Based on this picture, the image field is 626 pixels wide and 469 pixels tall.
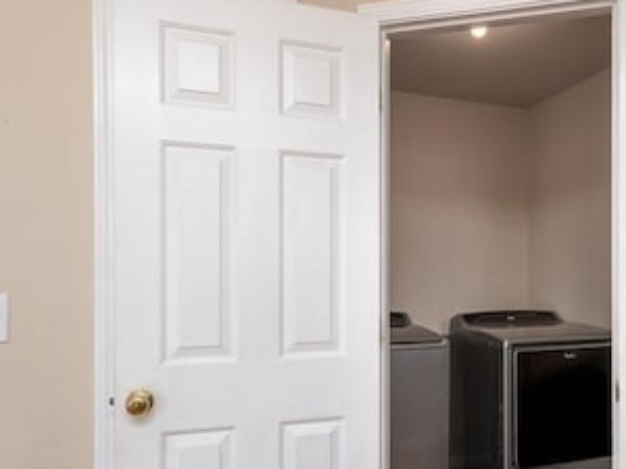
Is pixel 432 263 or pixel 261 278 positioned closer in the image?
pixel 261 278

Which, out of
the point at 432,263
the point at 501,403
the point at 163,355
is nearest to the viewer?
the point at 163,355

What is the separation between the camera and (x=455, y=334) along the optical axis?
3.11 meters

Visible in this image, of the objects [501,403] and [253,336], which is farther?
[501,403]

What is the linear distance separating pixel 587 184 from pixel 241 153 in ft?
7.04

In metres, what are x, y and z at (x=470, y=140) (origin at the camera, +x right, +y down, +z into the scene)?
(0.99, -0.58, 3.50)

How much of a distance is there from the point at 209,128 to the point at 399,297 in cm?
200

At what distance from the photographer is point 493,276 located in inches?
136

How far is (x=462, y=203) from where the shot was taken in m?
3.47

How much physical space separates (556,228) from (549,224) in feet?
0.23

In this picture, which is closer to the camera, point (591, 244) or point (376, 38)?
point (376, 38)

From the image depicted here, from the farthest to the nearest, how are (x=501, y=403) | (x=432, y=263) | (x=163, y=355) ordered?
(x=432, y=263) → (x=501, y=403) → (x=163, y=355)

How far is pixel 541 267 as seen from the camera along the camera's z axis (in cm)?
335

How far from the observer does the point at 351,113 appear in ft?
5.51

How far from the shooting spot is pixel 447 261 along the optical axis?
3.41 meters

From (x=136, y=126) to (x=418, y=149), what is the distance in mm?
2146

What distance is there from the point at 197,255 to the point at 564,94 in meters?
2.55

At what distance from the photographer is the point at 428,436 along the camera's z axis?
2.61m

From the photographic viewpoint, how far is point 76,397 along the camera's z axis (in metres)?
1.57

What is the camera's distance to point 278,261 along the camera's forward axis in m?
1.61

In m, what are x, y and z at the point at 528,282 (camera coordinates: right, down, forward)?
(1.38, 0.31, 3.46)

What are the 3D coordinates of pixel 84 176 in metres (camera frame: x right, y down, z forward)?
(-0.55, -0.14, 1.61)

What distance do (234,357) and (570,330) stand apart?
75.3 inches
